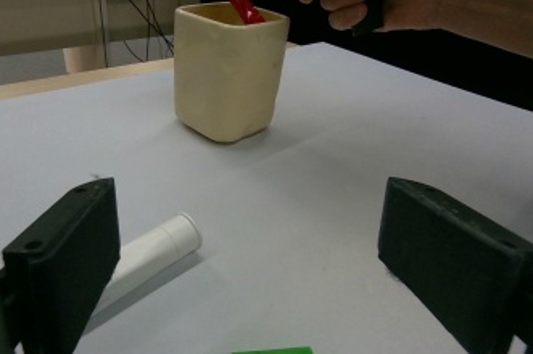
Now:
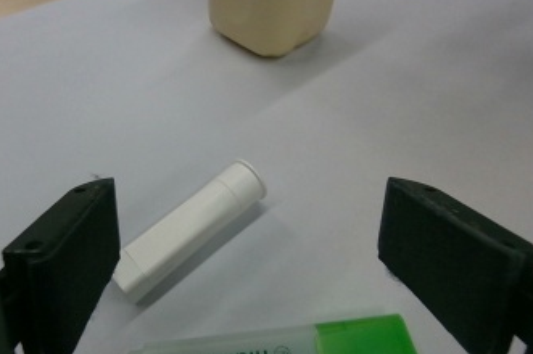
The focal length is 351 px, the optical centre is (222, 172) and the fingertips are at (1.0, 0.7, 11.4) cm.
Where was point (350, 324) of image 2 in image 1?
[263, 353]
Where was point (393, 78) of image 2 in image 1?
[324, 163]
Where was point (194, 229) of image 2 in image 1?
[132, 265]
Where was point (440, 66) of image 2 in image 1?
[364, 157]
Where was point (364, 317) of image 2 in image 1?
[278, 348]
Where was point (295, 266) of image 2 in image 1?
[222, 306]
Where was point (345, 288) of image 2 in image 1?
[265, 326]
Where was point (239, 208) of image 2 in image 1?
[176, 253]
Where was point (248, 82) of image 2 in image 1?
[201, 160]
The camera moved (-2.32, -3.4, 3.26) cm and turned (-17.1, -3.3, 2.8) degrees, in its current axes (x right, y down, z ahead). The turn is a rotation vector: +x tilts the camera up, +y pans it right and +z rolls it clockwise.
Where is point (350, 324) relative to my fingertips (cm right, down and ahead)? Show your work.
In image 1: (263, 353)
Lens distortion: small
With the camera's turn undone = (263, 353) rotated by (17.1, 3.3, -2.8) degrees = (284, 234)
Disparity in y = 234 - 324 = -90 px
Pixels from centre = 234 - 172 = 62 px
Depth = (focal length × move down - pixels from centre × move ahead) / disparity = (351 × (-3.4) - 62 × 3.26) / (-90) = (-1193.4 - 202.12) / (-90) = -1395.52 / (-90) = 15.5 cm
Right of the camera = (x - centre x) × depth / focal length = (350 - 222) × 15.5 / 351 = 5.7 cm
Down from the camera = (y - centre y) × depth / focal length = (324 - 172) × 15.5 / 351 = 6.7 cm
From the fingertips = (right, down, depth) - fingertips = (5.7, 6.7, 15.5) - (1.0, 0.7, 11.4) = (4.7, 6.0, 4.1) cm
Between the fingers? no
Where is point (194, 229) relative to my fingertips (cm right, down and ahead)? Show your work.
In image 1: (132, 265)
Lens distortion: small
With the camera's turn undone = (132, 265) rotated by (17.1, 3.3, -2.8) degrees = (158, 161)
Disparity in y = 161 - 229 = -68 px
Pixels from centre = 161 - 172 = -11 px
Depth = (focal length × move down - pixels from centre × move ahead) / disparity = (351 × (-3.4) - (-11) × 3.26) / (-68) = (-1193.4 - (-35.86)) / (-68) = -1157.54 / (-68) = 17.0 cm
Right of the camera = (x - centre x) × depth / focal length = (194 - 222) × 17.0 / 351 = -1.4 cm
Down from the camera = (y - centre y) × depth / focal length = (229 - 172) × 17.0 / 351 = 2.8 cm
From the fingertips = (right, down, depth) - fingertips = (-1.4, 2.8, 17.0) - (1.0, 0.7, 11.4) = (-2.4, 2.1, 5.6) cm
Between the fingers? no
